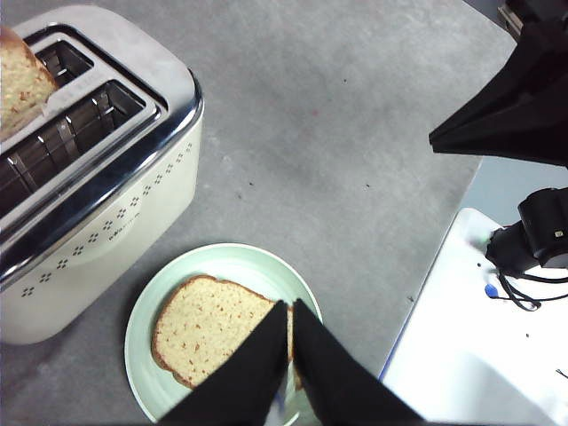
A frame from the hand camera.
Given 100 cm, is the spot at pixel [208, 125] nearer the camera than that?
yes
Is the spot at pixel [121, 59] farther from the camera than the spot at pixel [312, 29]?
no
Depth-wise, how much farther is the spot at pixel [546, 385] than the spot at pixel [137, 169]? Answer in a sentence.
The spot at pixel [546, 385] is 21.2 cm farther back.
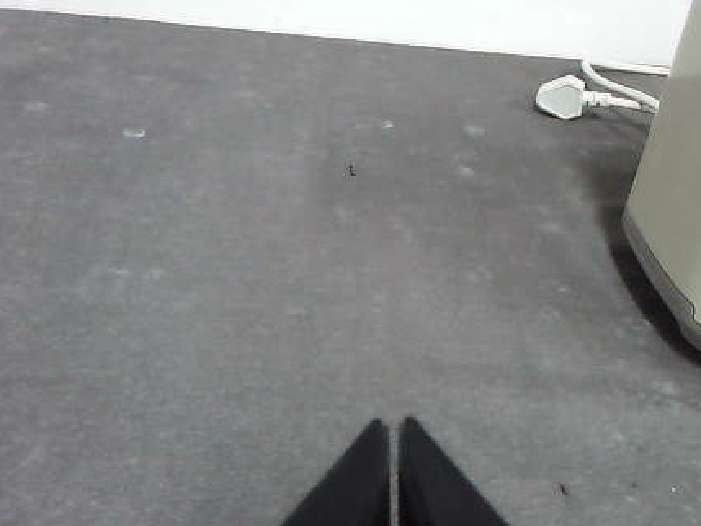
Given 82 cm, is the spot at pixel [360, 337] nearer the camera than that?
yes
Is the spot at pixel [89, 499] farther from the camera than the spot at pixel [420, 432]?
yes
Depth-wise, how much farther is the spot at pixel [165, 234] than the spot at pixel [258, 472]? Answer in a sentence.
The spot at pixel [165, 234] is 12.8 cm farther back.
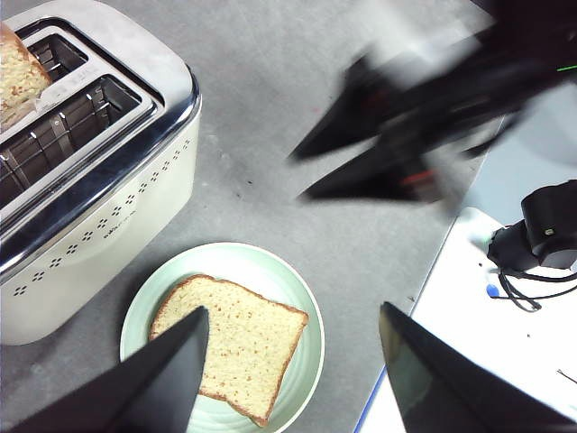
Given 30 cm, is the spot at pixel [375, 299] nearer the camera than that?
no
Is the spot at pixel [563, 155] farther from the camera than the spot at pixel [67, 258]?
yes
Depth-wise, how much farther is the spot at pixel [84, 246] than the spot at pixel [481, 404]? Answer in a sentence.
The spot at pixel [84, 246] is 23.1 cm farther back.
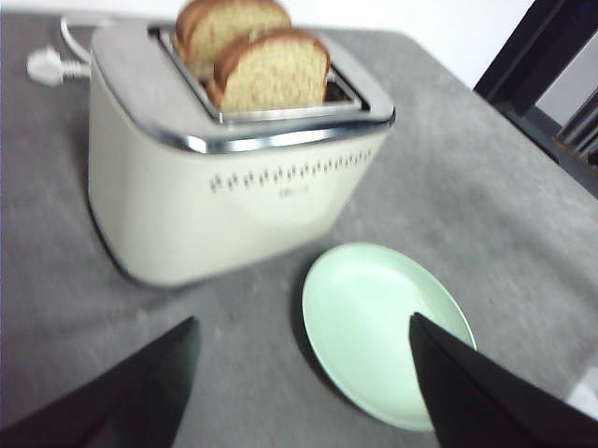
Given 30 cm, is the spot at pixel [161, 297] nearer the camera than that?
no
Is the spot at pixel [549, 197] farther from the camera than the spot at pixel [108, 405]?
yes
